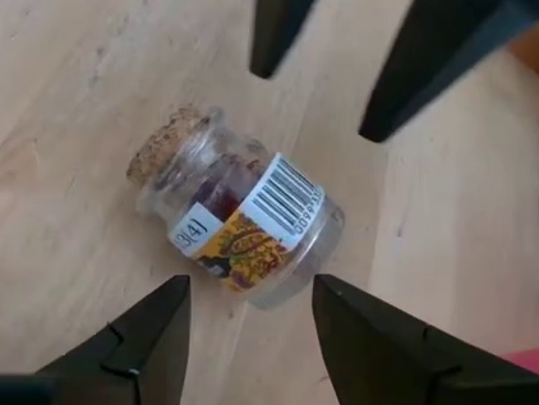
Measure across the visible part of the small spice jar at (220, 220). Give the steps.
Real size ≈ 3.6 cm
Opposite edges: (192, 257), (272, 155)
Size in the image = √((272 − 192)² + (257 − 155)²) = 130 px
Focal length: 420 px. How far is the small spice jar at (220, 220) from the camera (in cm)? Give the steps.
Distance = focal length × real size / size in the image = 420 × 3.6 / 130 = 11.6 cm
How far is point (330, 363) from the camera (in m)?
0.094
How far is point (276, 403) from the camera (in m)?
0.134
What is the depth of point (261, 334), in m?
0.140
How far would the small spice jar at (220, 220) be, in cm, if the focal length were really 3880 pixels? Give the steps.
Distance = focal length × real size / size in the image = 3880 × 3.6 / 130 = 107.4 cm
